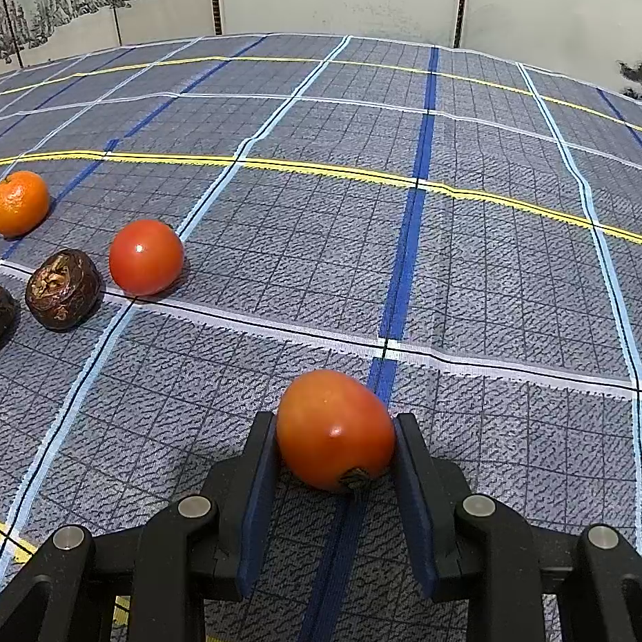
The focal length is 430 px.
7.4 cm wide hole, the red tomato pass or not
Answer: Yes
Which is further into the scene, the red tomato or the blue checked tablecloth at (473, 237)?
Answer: That's the blue checked tablecloth.
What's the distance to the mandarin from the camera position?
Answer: It's about 18.1 cm away.
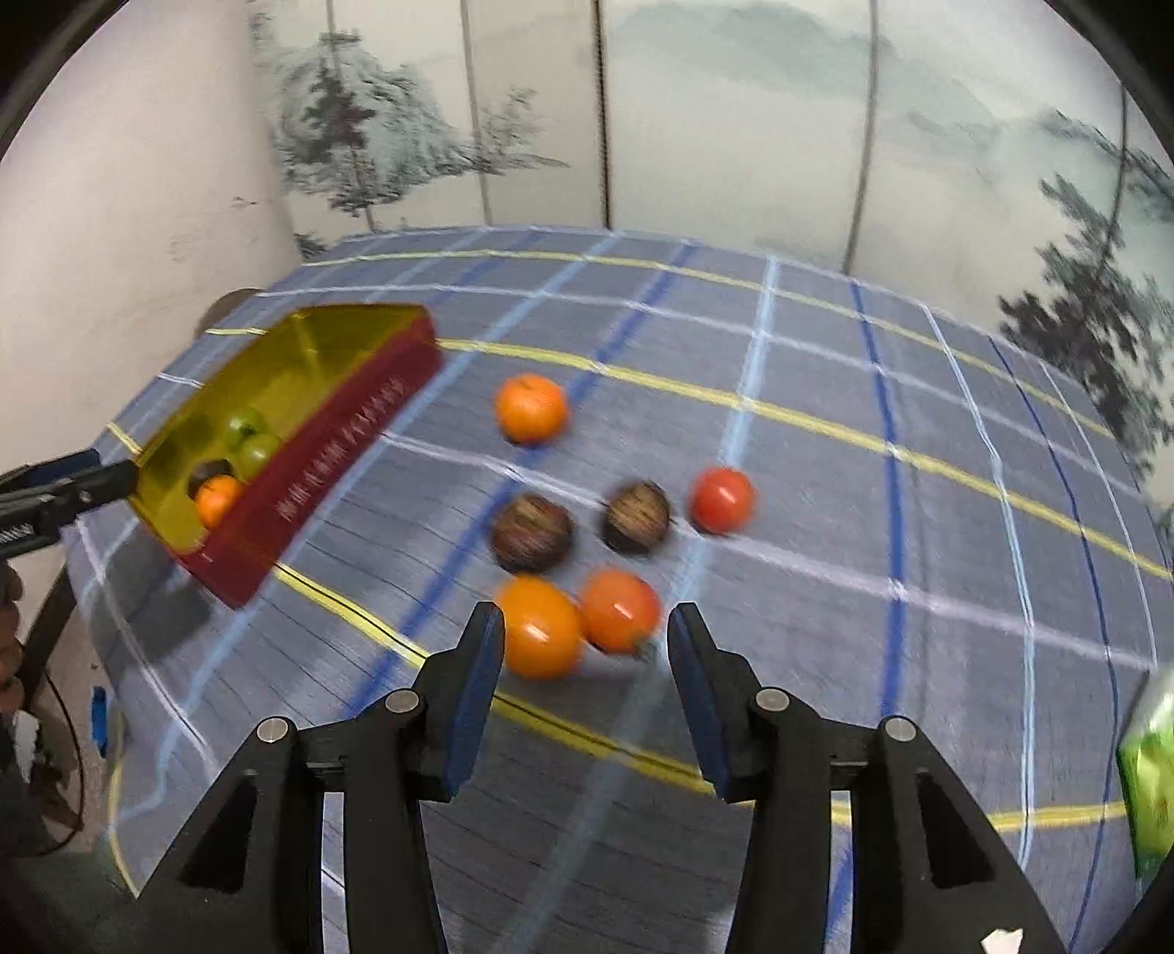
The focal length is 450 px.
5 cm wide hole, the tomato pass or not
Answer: Yes
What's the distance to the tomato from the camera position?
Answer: It's about 16.0 cm away.
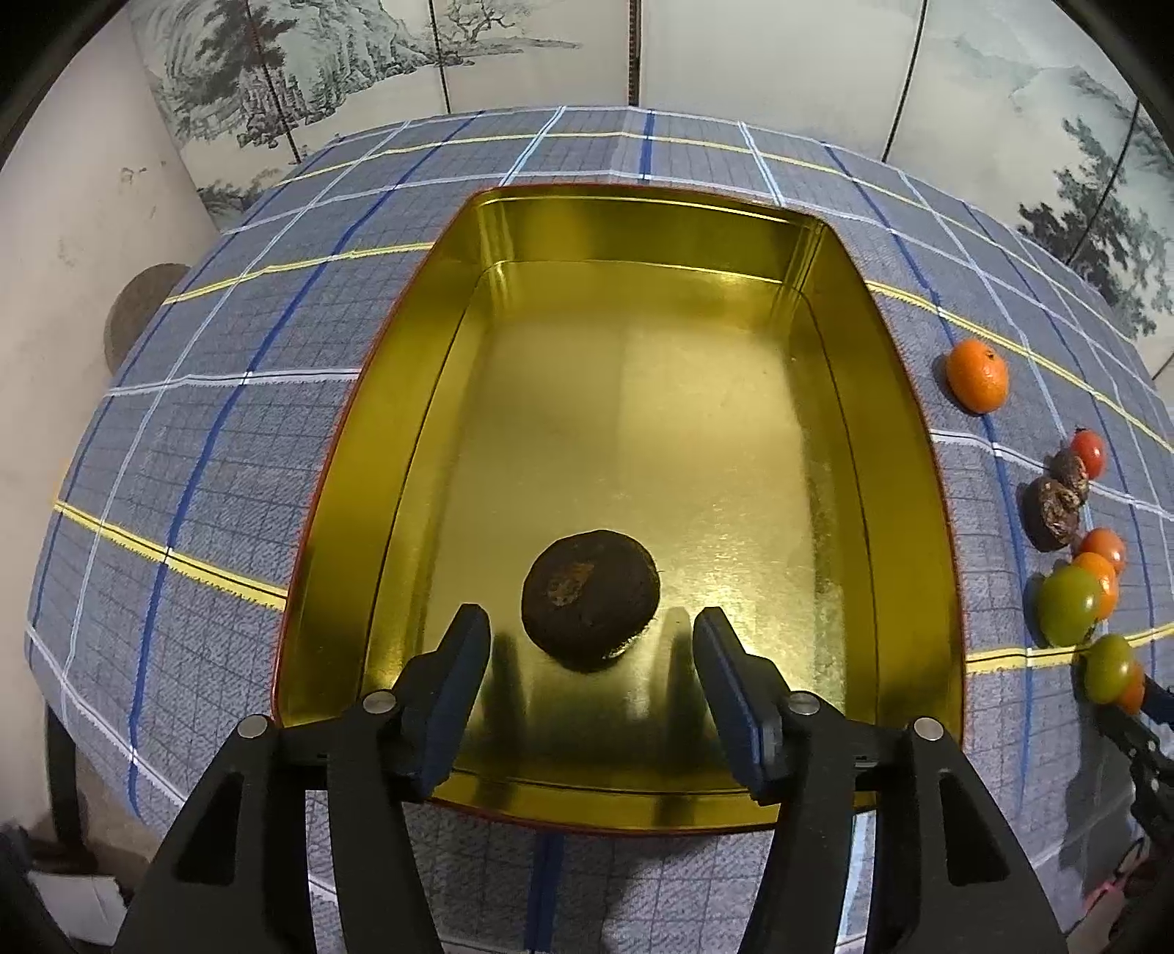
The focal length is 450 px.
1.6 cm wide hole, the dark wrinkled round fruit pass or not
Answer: No
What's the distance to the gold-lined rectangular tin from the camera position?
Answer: It's about 12.2 cm away.
